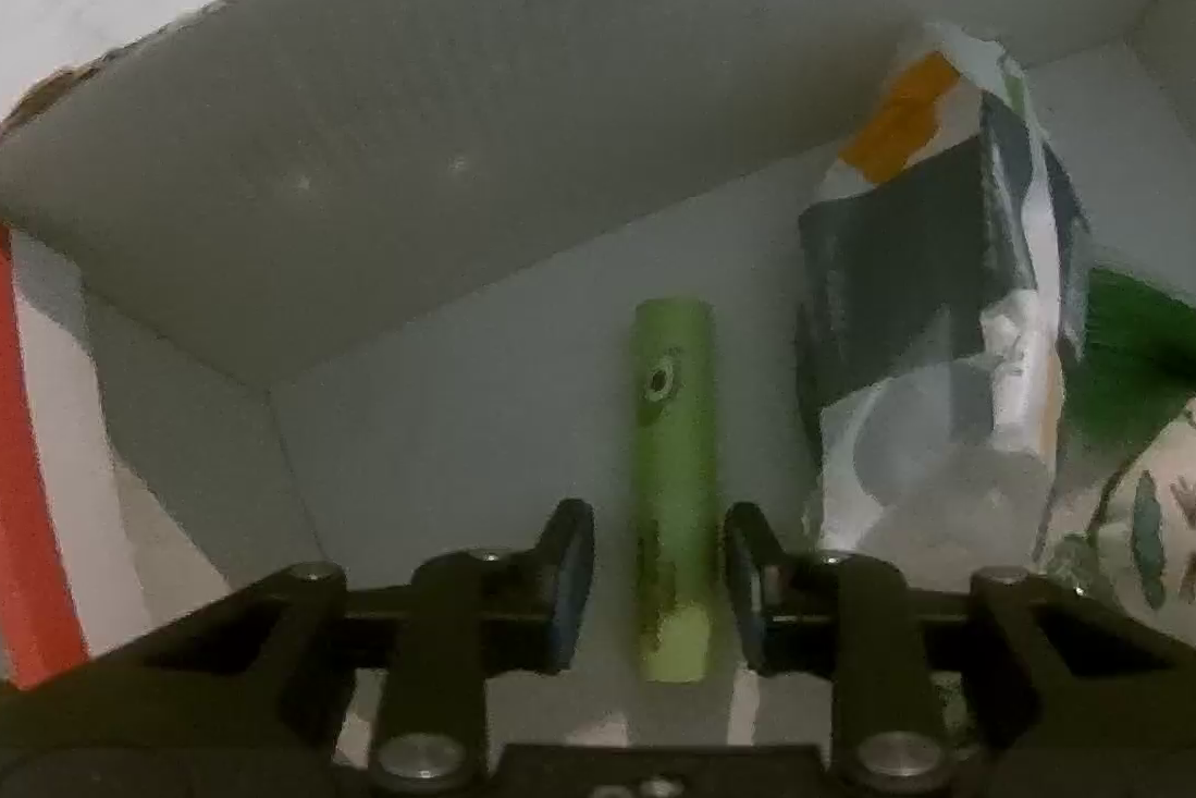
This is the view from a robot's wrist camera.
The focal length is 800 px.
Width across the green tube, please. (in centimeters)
Roughly 1.7 cm.
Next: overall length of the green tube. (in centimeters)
Roughly 7.7 cm.
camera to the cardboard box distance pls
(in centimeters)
Roughly 11.7 cm.
